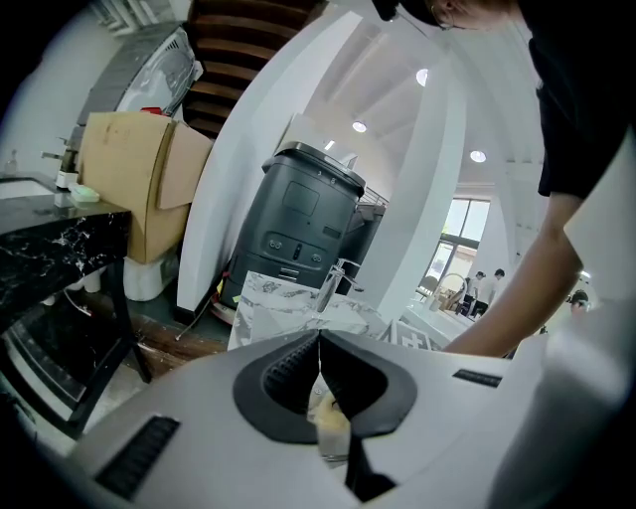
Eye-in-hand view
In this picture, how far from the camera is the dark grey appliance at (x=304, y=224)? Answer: About 28.2 inches
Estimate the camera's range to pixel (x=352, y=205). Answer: About 31.9 inches
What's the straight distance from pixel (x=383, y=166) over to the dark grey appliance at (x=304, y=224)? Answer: About 204.5 inches
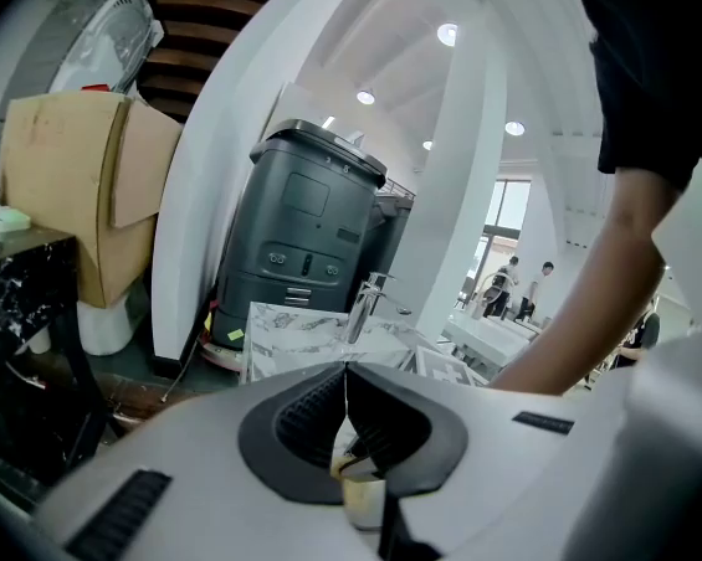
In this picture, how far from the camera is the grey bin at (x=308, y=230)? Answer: About 25.9 inches
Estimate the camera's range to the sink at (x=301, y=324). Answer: About 15.8 inches
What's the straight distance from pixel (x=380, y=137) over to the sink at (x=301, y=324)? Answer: About 213.9 inches
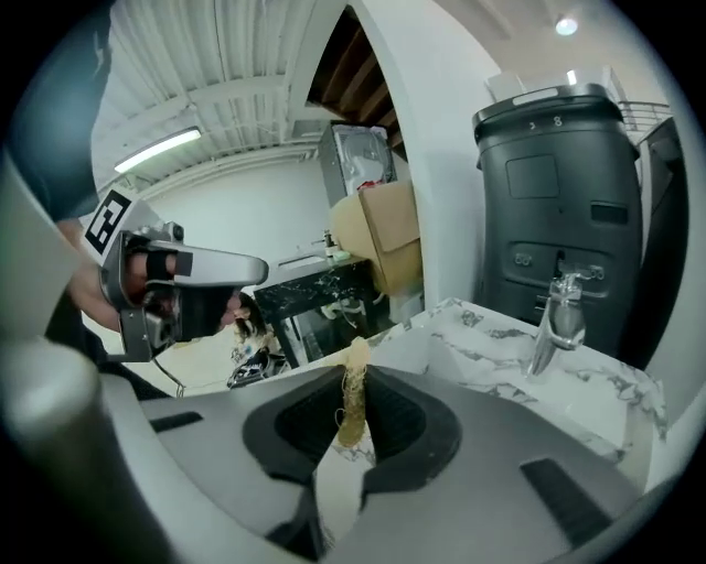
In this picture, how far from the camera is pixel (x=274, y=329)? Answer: About 24.7 inches
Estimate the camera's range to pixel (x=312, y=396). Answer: About 2.7 inches
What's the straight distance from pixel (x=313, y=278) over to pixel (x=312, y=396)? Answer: About 23.6 inches
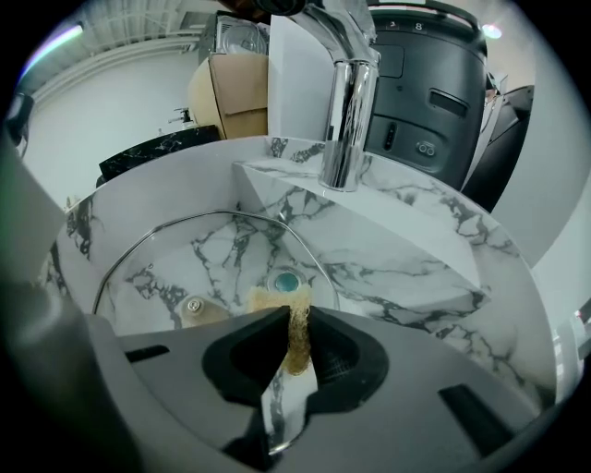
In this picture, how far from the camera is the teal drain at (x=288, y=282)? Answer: About 8.0 inches
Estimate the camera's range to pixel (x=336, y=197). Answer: About 5.3 inches
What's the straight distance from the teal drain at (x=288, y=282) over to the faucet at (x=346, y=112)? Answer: About 8.6 inches
